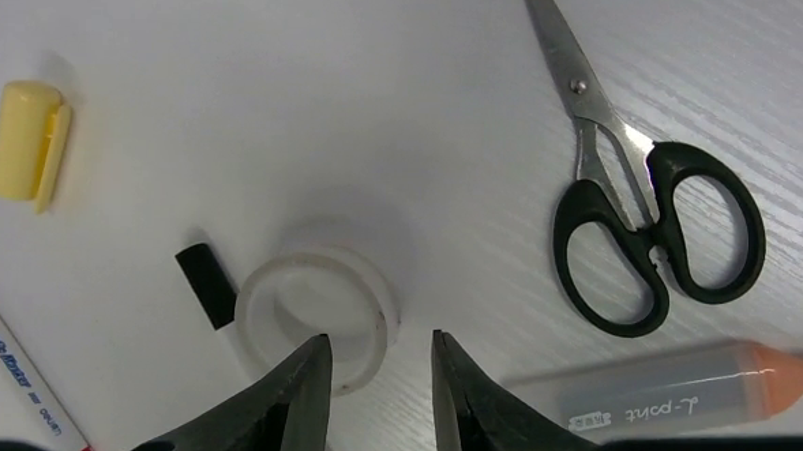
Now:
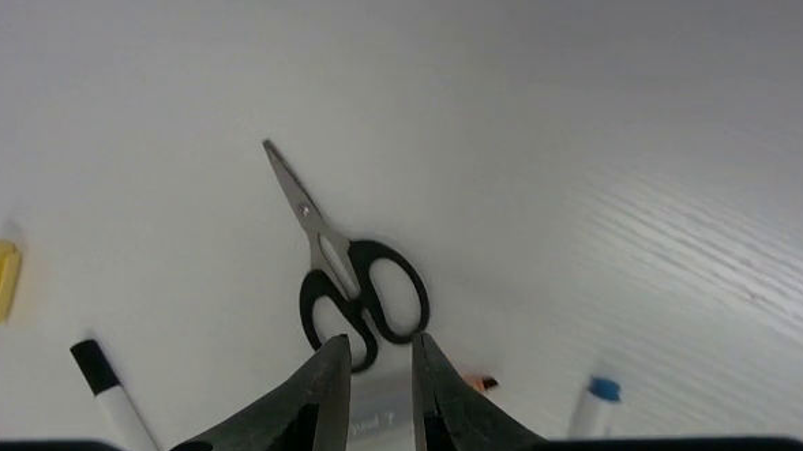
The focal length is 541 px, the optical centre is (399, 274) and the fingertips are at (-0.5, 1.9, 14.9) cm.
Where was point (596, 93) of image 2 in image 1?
out of view
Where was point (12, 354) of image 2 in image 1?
[64, 258]
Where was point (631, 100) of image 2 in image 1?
out of view
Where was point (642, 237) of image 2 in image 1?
out of view
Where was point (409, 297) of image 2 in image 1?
[731, 235]
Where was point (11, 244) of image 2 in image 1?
[56, 91]
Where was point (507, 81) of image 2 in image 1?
out of view
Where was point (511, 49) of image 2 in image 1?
out of view
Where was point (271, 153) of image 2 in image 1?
out of view
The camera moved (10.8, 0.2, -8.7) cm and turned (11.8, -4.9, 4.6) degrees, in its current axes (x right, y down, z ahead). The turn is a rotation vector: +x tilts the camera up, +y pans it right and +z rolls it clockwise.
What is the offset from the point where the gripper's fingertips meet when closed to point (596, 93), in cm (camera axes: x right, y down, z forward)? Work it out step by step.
Same point in image 1: out of view, so can't triangulate
Depth ≈ 21.3 cm
Right of the camera = (x - centre x) · depth / focal length = (596 - 399) · 21.3 / 541 = 7.8 cm
Down from the camera = (y - centre y) · depth / focal length = (93 - 274) · 21.3 / 541 = -7.1 cm
Offset = (right, down, depth) - fingertips = (7.8, -7.1, 21.3) - (-0.5, 1.9, 14.9) = (8.3, -9.0, 6.4) cm
Would closing now pinch that exact spot? no
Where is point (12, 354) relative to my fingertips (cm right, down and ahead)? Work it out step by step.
Same point in image 1: (64, 258)
Lens distortion: small
Corrected for the turn = (64, 258) rotated by (-11.8, 4.9, -4.6) degrees = (123, 393)
Shift in x = 123 - 12 = 111 px
Pixels from centre = 123 - 399 = -276 px
Depth = (focal length · move right - pixels from centre · move ahead) / shift = (541 · 10.8 - (-276) · (-8.7)) / 111 = (5842.8 - 2401.2) / 111 = 3441.6 / 111 = 31.0 cm
Right of the camera ≈ -22.5 cm
Down from the camera ≈ 4.7 cm
Offset = (right, down, depth) - fingertips = (-22.5, 4.7, 31.0) - (-0.5, 1.9, 14.9) = (-22.0, 2.8, 16.1) cm
Would closing now pinch that exact spot? no
